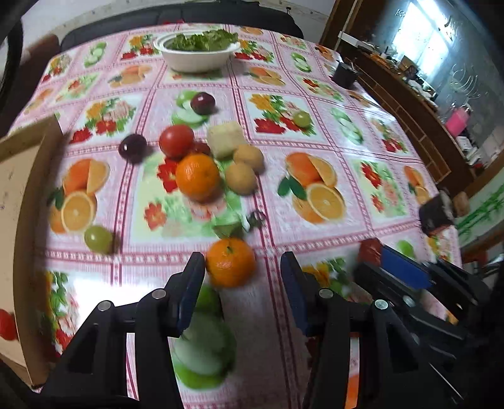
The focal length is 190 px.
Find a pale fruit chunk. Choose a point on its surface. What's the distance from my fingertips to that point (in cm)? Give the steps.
Where the fingertips would meet: pixel (241, 256), depth ≈ 13.1 cm
Pale fruit chunk: pixel (245, 154), depth ≈ 16.8 cm
Forward = object depth - fingertip depth = 16.8 - 13.1 = 3.7 cm
Right of the fingertips ≈ 0.3 cm
Down from the fingertips ≈ -8.1 cm
Total distance = √(forward² + right² + down²) = √(3.7² + 0.3² + (-8.1)²) = 8.9 cm
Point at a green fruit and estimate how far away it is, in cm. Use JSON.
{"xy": [209, 300], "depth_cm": 12.5}
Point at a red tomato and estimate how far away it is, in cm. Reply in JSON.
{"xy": [177, 138], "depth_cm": 15.8}
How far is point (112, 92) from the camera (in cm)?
21.5
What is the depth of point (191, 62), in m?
0.226
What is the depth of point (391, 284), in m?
0.084
